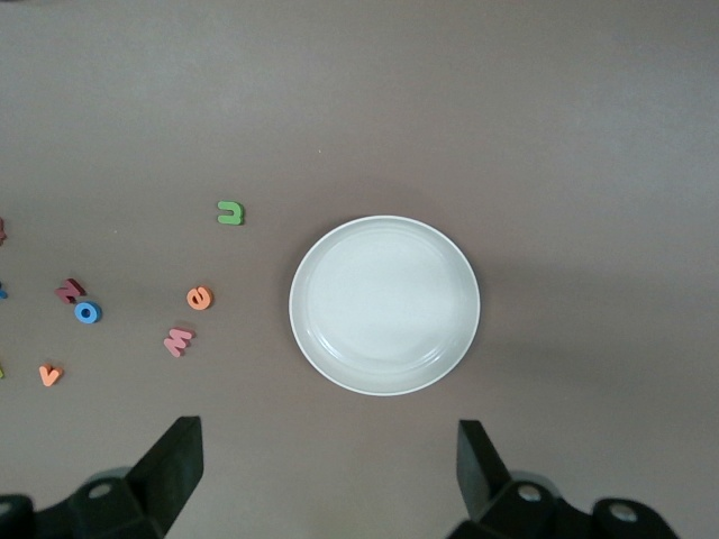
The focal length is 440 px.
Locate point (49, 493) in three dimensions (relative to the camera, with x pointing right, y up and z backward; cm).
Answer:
(-40.7, -29.0, -56.2)

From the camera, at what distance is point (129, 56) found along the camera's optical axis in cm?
42.4

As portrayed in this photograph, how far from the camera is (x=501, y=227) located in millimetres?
452

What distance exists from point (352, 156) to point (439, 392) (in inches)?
11.09

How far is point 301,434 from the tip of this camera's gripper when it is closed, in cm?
39.1

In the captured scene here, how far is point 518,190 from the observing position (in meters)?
0.44

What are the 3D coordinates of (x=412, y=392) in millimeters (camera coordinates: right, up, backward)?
(58, -140, -503)

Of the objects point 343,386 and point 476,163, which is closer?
point 476,163

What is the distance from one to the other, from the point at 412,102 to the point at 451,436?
0.38m

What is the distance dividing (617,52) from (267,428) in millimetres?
546

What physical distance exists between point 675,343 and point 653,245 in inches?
4.61

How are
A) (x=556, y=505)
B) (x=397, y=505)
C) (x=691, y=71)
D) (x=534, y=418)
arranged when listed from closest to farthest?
1. (x=556, y=505)
2. (x=691, y=71)
3. (x=534, y=418)
4. (x=397, y=505)

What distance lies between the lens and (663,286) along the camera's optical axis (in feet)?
1.51

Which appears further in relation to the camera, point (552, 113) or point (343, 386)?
point (343, 386)

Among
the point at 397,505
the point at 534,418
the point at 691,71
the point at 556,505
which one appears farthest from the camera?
the point at 397,505

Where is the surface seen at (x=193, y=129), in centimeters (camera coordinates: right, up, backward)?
(-17.1, 14.4, -43.9)

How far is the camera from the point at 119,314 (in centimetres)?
49.3

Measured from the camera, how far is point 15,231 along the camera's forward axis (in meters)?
0.47

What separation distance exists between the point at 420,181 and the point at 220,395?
1.111ft

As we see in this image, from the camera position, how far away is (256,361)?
0.50 meters

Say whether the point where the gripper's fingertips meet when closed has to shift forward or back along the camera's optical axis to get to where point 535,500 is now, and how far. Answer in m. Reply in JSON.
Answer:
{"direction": "back", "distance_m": 0.063}

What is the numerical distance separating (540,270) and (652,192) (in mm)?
133

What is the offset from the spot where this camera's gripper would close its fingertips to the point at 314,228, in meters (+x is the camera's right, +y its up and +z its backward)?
(-0.040, 0.105, -0.296)

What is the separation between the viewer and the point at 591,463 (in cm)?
51.8

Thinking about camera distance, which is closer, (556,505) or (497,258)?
(556,505)

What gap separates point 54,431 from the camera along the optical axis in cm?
53.8

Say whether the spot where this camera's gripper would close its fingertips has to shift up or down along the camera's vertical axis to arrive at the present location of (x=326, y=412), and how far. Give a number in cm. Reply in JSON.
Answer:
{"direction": "down", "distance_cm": 10.8}
